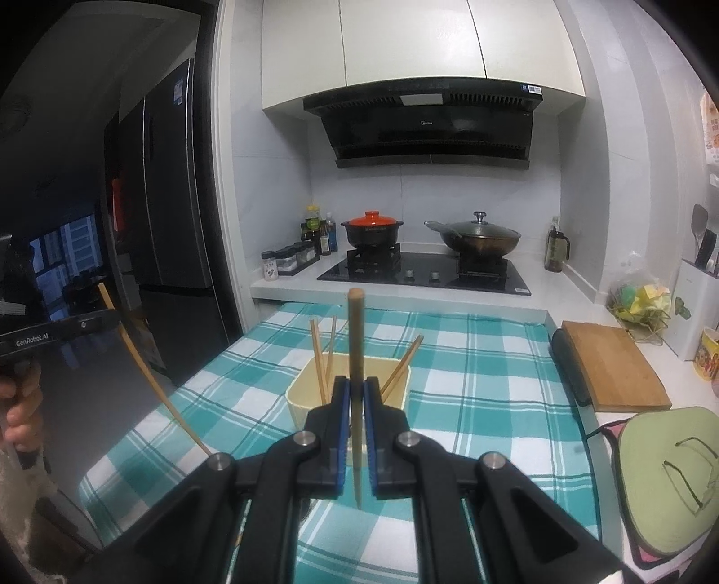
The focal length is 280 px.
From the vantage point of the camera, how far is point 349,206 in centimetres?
135.2

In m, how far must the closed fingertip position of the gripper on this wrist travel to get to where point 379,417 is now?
0.037

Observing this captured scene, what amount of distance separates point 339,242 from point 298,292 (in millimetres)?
597

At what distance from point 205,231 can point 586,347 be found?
48.10 inches

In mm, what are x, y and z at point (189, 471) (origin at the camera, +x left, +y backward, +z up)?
(282, -350, -275)

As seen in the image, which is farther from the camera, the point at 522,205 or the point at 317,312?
the point at 522,205

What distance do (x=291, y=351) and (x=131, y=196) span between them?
1337 millimetres

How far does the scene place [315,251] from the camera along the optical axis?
51.26 inches

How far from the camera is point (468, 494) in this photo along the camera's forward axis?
0.062 metres

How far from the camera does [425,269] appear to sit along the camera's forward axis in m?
1.038

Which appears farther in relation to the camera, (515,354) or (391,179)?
(391,179)

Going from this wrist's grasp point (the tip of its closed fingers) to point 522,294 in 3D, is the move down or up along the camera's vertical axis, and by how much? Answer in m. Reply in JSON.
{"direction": "up", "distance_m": 0.089}

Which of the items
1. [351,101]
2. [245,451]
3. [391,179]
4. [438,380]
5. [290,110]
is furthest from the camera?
[391,179]

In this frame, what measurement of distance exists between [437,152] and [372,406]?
3.949 ft

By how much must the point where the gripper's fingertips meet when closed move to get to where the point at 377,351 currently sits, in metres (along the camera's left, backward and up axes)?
(-0.055, -0.539, -0.062)

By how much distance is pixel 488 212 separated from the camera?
1120mm

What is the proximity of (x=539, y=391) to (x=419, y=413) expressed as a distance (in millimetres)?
267

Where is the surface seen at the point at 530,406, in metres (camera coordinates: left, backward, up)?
(-0.340, -0.432, -0.185)

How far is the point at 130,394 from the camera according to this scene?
1582 mm

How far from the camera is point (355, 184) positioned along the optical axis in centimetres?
129.0

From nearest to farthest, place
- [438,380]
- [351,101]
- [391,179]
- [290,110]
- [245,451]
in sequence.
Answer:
[245,451] < [438,380] < [351,101] < [290,110] < [391,179]

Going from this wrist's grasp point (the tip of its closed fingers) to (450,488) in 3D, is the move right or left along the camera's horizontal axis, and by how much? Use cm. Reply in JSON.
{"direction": "right", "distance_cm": 2.3}

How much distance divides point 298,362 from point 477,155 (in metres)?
1.063

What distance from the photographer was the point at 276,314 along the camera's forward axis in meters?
0.893

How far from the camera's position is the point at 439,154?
101.0 cm

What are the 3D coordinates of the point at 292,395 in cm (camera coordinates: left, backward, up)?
(8.9, -37.8, -12.2)
